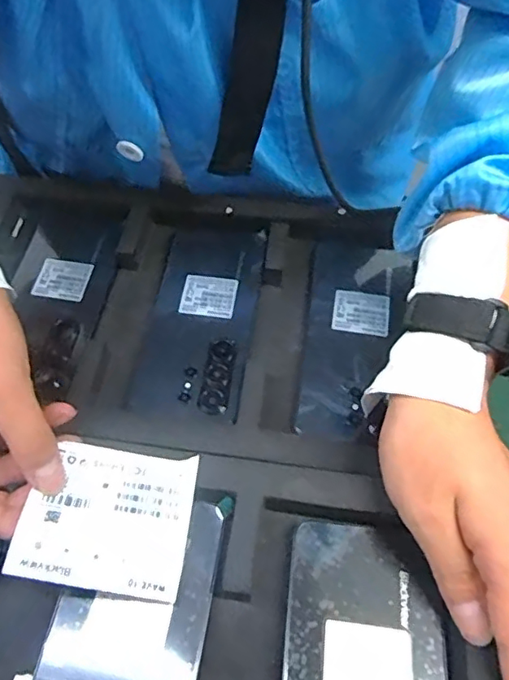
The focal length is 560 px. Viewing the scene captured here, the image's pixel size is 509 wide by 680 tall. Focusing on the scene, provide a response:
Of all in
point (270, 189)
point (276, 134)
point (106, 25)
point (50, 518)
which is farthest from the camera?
point (270, 189)

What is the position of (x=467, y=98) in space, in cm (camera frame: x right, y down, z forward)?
(11.7, -13.2, 31.2)

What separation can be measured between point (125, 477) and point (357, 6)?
0.308 meters

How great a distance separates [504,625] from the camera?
0.793 feet

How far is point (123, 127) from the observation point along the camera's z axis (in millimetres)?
398

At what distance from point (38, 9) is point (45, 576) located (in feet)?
1.070

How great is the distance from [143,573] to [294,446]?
0.125m

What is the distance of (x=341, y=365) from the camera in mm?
392

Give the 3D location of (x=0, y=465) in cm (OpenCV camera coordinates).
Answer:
(-13.5, 6.7, 29.0)

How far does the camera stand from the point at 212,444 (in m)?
0.355

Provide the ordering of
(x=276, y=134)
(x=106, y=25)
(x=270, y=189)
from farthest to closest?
(x=270, y=189) → (x=276, y=134) → (x=106, y=25)

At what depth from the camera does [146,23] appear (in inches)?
13.13

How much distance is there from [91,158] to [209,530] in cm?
31.1

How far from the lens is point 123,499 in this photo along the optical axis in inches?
11.45

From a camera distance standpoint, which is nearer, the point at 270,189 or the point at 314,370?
the point at 314,370

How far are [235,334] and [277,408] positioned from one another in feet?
0.221

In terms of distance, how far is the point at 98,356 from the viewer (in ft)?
1.325

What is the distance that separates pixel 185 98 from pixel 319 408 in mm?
224

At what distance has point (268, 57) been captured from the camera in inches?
13.64

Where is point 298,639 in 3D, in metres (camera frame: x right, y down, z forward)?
(0.021, 0.146, 0.267)

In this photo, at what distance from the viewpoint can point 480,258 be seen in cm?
30.0

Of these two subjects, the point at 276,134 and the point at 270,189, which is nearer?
the point at 276,134

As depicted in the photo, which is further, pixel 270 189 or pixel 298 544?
pixel 270 189
